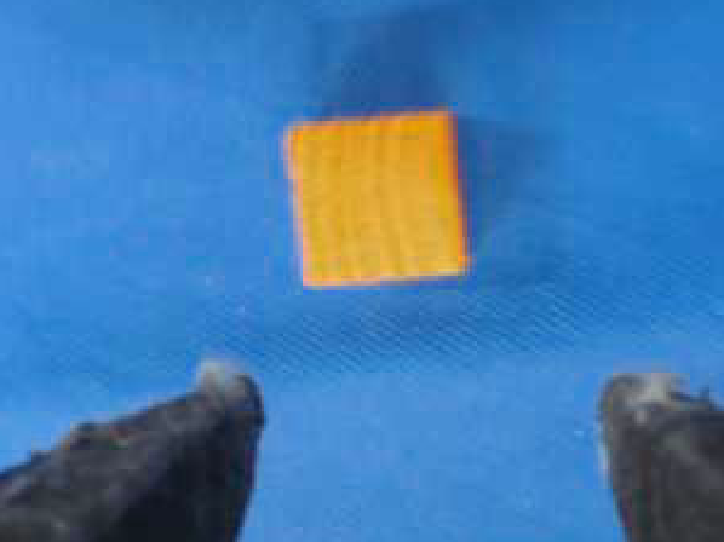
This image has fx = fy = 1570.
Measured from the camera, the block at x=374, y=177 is 23.8 cm away.
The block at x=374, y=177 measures 2.5 cm across.
